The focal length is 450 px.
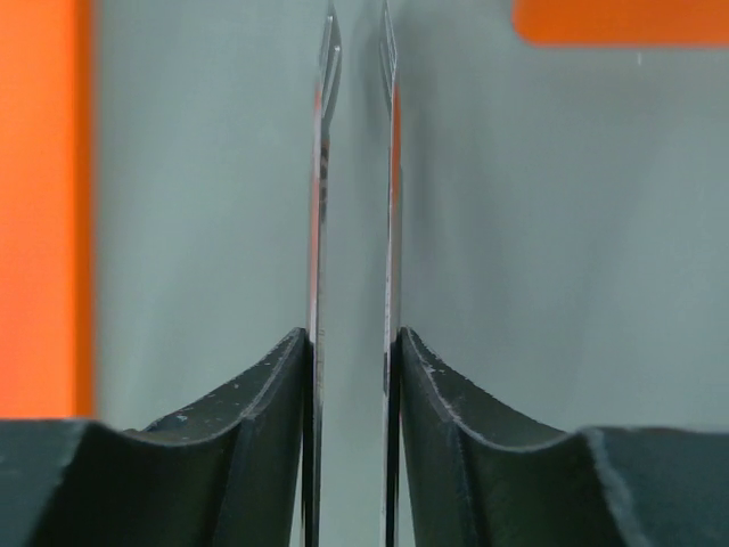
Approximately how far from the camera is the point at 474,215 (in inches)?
7.83

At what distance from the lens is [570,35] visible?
184 mm

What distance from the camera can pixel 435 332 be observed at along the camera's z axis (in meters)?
0.201

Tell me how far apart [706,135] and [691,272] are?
0.056 m

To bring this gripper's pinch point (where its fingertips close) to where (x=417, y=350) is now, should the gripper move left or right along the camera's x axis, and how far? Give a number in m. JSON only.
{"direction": "right", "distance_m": 0.018}

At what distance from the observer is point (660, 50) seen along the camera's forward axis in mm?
184

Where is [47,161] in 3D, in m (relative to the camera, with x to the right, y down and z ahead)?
(-0.176, -0.064, 0.245)

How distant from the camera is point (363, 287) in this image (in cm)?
20.9

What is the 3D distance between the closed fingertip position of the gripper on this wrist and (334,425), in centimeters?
8.0

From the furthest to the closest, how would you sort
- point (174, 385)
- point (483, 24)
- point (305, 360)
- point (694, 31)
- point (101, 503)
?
point (174, 385), point (483, 24), point (694, 31), point (305, 360), point (101, 503)

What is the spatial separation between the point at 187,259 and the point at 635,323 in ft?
0.692

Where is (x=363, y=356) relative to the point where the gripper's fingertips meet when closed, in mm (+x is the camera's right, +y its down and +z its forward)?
(4, 17, 60)

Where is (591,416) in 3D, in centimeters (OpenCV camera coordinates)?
(9.6, 5.9, 18.6)

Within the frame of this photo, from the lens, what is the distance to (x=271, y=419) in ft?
0.275

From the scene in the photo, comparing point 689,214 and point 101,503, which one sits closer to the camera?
point 101,503

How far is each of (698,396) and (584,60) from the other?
0.147 meters

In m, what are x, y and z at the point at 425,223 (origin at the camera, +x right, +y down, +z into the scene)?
(0.028, -0.024, 0.204)

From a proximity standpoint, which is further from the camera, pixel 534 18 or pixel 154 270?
pixel 154 270

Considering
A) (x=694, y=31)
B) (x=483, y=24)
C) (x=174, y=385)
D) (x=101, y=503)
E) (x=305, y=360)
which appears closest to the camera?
(x=101, y=503)

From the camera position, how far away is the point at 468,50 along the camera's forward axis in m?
0.201

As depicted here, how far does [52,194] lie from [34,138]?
3.5 centimetres

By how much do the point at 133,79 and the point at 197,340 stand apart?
0.146m

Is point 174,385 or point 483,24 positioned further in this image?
point 174,385

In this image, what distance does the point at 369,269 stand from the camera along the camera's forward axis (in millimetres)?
209

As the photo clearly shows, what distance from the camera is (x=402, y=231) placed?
206 mm

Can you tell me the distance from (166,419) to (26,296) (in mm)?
227

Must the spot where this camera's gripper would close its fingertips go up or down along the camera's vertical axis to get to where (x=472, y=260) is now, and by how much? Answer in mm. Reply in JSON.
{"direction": "up", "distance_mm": 28}
